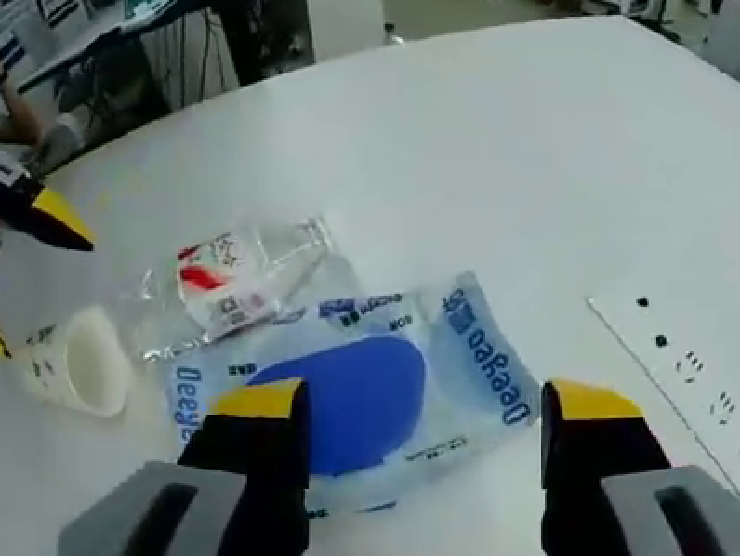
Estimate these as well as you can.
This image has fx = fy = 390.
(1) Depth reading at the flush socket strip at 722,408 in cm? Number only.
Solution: 17.2
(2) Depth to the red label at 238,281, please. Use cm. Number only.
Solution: 22.3
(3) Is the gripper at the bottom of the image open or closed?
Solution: It is open.
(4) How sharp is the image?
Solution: Somewhat soft and blurry.
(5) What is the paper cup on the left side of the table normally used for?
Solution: It is normally used for holding a drink.
